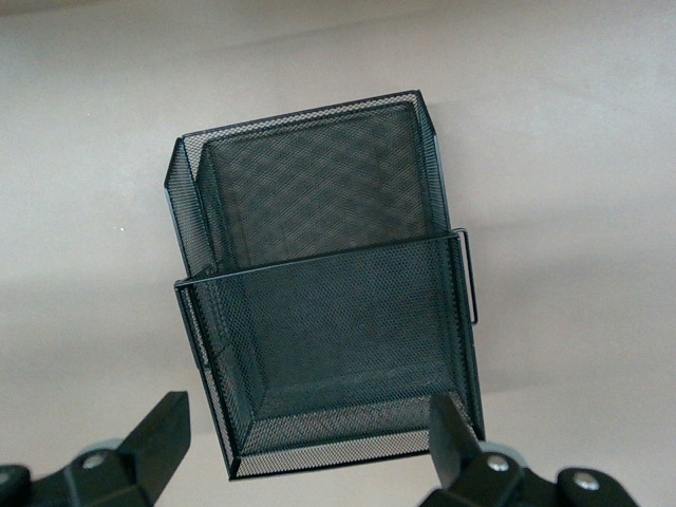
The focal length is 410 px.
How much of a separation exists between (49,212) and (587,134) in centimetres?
65.0

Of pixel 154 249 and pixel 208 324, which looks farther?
pixel 154 249

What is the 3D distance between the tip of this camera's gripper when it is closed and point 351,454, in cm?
25.9

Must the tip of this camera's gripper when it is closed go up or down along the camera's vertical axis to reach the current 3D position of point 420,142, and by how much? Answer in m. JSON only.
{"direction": "up", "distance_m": 0.178}

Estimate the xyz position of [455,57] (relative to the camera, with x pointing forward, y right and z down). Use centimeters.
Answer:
(45.2, 12.8, -22.0)

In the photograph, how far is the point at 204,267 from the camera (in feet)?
1.35

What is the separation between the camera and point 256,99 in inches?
18.42

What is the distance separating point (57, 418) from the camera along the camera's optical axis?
1.818ft

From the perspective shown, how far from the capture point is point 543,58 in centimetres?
44.9

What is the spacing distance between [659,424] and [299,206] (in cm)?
54.1

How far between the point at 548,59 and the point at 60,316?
0.67 m

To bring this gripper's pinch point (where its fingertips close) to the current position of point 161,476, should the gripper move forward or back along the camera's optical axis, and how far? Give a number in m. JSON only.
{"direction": "back", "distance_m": 0.038}

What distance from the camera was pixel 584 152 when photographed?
0.47 meters

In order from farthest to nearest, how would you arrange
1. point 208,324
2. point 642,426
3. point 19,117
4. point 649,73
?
point 642,426 > point 19,117 > point 649,73 > point 208,324

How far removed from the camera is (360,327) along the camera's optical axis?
50.8 cm

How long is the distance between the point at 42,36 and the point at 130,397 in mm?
453

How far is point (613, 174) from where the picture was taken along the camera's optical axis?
0.47 meters

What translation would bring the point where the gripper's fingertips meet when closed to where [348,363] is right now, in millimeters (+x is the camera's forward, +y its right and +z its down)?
(353, 20, 78)

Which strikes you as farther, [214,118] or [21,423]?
[21,423]

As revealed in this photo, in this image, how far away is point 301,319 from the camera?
0.51 metres

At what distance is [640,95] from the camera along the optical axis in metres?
0.45

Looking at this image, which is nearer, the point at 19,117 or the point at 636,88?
the point at 636,88

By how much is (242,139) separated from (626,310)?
1.670 feet

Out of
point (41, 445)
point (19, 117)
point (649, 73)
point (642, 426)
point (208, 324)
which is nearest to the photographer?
point (208, 324)

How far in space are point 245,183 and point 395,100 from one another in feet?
0.64

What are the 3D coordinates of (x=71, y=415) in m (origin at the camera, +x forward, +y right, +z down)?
(0.553, -0.368, 0.219)

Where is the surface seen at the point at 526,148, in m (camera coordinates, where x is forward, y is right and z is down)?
(0.468, 0.214, -0.123)
